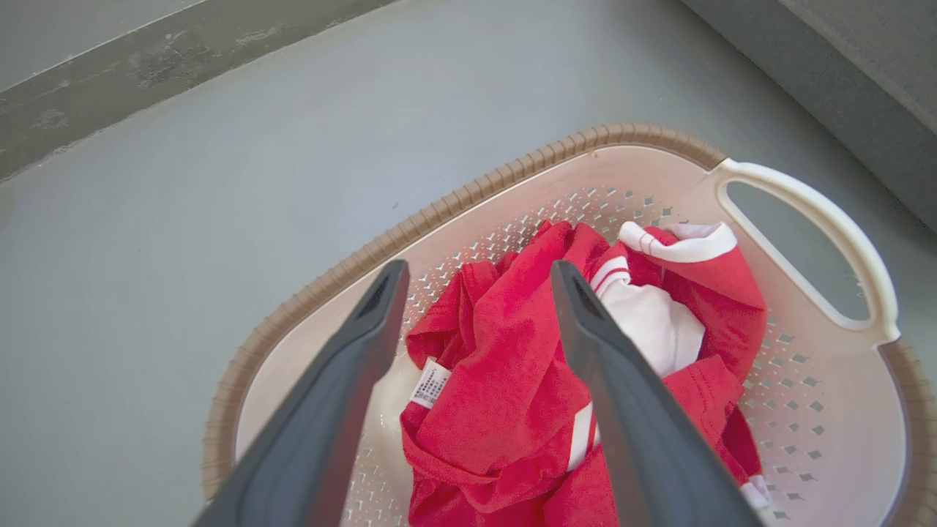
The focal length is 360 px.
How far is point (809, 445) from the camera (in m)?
0.18
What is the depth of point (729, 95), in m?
0.39
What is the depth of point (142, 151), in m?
0.36
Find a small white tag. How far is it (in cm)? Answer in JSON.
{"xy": [430, 382], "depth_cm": 21.3}
